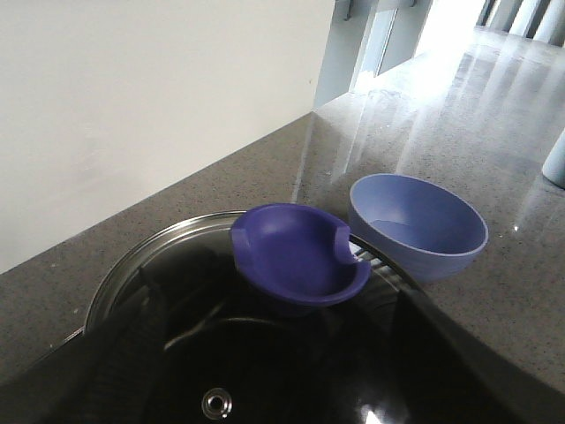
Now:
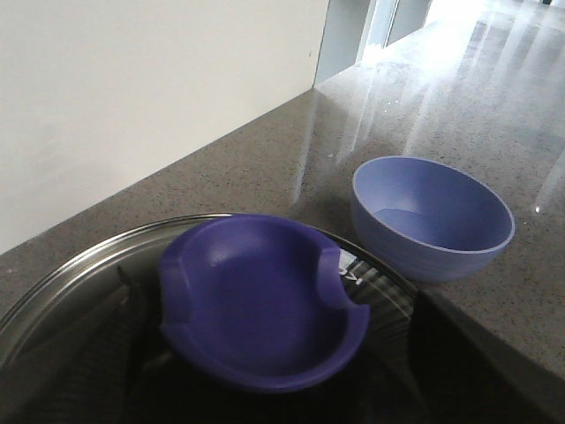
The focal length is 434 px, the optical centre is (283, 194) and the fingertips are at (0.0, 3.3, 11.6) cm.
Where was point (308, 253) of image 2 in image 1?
[328, 229]
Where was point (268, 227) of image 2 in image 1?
[299, 212]
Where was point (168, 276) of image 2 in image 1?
[236, 240]
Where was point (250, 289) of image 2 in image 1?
[287, 250]
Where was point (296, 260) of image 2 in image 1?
[317, 233]
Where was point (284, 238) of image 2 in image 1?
[311, 219]
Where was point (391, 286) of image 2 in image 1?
[384, 266]
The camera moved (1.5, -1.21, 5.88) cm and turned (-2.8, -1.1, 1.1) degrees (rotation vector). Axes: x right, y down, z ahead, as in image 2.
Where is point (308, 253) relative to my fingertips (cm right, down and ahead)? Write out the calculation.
Same point in image 1: (328, 229)
Lens distortion: small
Corrected for the turn = (328, 229) rotated by (2.8, 1.1, -1.1) degrees = (337, 207)
Disparity in y = 207 - 253 = -46 px
Pixels from centre = 207 - 194 = 13 px
Depth = (focal length * move down - pixels from centre * move ahead) / disparity = (434 * (-1.21) - 13 * 5.88) / (-46) = (-525.14 - 76.44) / (-46) = -601.58 / (-46) = 13.1 cm
Right of the camera = (x - centre x) * depth / focal length = (308 - 283) * 13.1 / 434 = 0.8 cm
Down from the camera = (y - centre y) * depth / focal length = (253 - 194) * 13.1 / 434 = 1.8 cm
Offset = (right, down, depth) - fingertips = (0.8, 1.8, 13.1) - (0.0, 3.3, 11.6) = (0.8, -1.5, 1.5) cm
Would closing now pinch that exact spot? no
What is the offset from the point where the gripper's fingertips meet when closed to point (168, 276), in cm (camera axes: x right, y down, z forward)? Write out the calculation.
Same point in image 1: (236, 240)
Lens distortion: small
Corrected for the turn = (236, 240) rotated by (2.8, 1.1, -1.1) degrees = (245, 219)
Disparity in x = 245 - 168 = 77 px
Pixels from centre = 245 - 283 = -38 px
Depth = (focal length * move right - pixels from centre * move ahead) / disparity = (434 * 1.5 - (-38) * 5.88) / 77 = (651 - (-223.44)) / 77 = 874.44 / 77 = 11.4 cm
Right of the camera = (x - centre x) * depth / focal length = (168 - 283) * 11.4 / 434 = -3.0 cm
Down from the camera = (y - centre y) * depth / focal length = (276 - 194) * 11.4 / 434 = 2.2 cm
Offset = (right, down, depth) - fingertips = (-3.0, 2.2, 11.4) - (0.0, 3.3, 11.6) = (-3.0, -1.1, -0.2) cm
Would closing now pinch that exact spot? maybe
